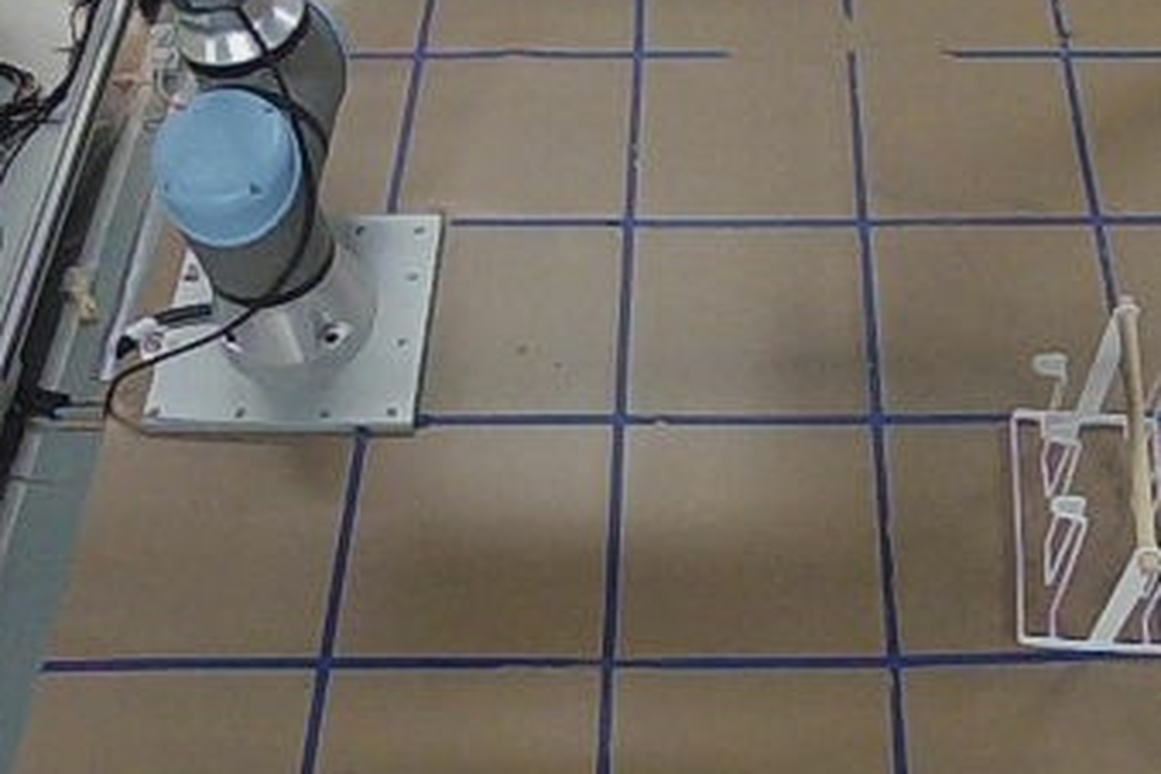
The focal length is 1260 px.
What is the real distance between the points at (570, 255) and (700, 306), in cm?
14.7
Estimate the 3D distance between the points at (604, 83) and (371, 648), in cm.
68.5
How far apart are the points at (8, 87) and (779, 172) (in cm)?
172.5
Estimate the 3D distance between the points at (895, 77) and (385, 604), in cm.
79.4
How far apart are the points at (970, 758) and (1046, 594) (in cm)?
15.7
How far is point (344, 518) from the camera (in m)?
1.13
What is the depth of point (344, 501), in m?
1.14
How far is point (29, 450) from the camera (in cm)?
210.9
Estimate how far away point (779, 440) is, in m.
1.17
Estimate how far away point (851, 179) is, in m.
1.32
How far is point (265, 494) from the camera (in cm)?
114.6
